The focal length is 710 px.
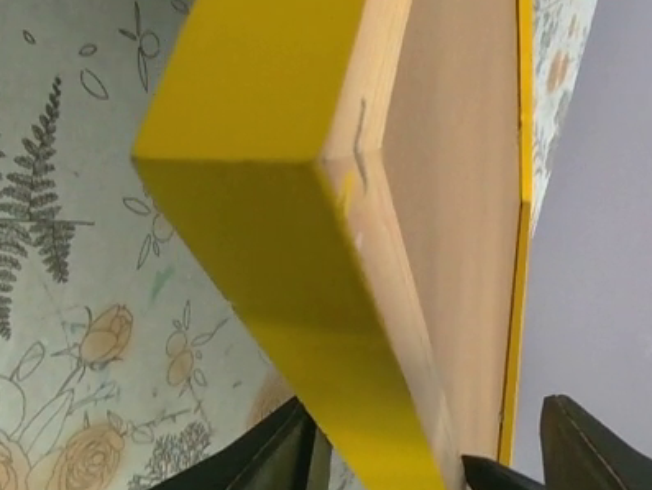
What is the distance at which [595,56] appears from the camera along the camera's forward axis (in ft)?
2.504

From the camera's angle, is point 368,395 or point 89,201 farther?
point 89,201

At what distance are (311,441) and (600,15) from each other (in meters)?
0.761

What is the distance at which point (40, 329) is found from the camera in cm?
18.6

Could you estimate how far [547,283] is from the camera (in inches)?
31.23

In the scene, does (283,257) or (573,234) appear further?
(573,234)

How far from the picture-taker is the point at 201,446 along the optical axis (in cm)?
26.4

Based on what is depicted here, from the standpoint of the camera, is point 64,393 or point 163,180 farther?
point 64,393

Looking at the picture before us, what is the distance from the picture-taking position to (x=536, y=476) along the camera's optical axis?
31.71 inches

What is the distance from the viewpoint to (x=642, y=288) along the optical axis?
748 mm

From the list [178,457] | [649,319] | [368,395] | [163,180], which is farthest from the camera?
[649,319]

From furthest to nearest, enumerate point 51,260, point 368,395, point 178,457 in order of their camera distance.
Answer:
point 178,457 → point 51,260 → point 368,395

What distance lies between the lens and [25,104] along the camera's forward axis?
0.169 m

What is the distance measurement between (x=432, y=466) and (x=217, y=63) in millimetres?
92

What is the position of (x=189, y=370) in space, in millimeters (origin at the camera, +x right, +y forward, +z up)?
(-45, 247, -43)

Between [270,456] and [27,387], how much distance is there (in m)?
0.107

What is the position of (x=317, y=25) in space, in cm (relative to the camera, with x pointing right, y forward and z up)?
(-0.1, 7.9, 2.3)

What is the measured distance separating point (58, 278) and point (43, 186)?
0.024 metres

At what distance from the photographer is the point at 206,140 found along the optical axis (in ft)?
0.242

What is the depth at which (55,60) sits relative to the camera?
0.173m

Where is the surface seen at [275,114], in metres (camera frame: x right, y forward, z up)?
(-0.005, 0.074, 0.013)

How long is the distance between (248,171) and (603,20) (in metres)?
0.791

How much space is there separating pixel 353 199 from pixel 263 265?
0.048 ft
